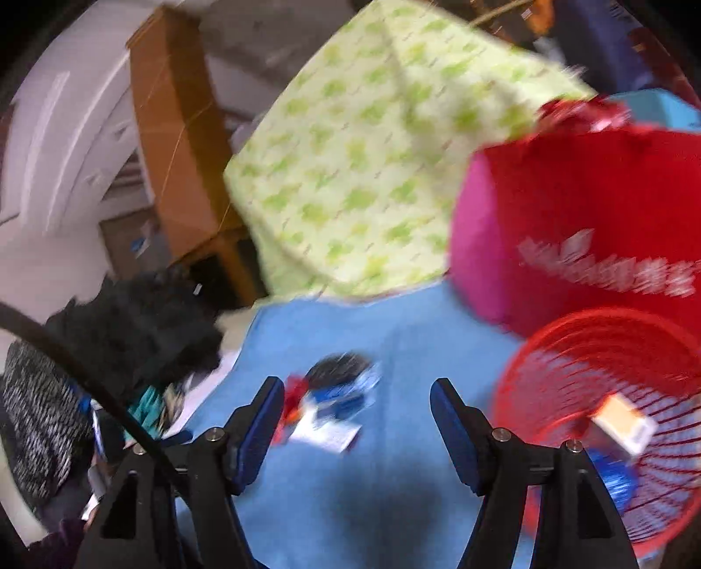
Query: What distance is point x=255, y=268 from the camera at?
Result: 48.8 inches.
Query: i need the depth for point x=427, y=283
Result: 34.9 inches.
Query: Answer this for the image: point x=125, y=333 closer to the camera than point x=255, y=307?
Result: Yep.
Query: When you look at this photo, can you tell me which of the two, point x=558, y=473 or point x=131, y=230, is positioned farther away from the camera that took it?
Result: Point x=131, y=230.
Query: What's the as-the-crow-flies distance from point x=316, y=318 to point x=125, y=333?
Result: 27.3 inches.
Query: What distance is point x=316, y=318 from the camera at?
Result: 32.2 inches.
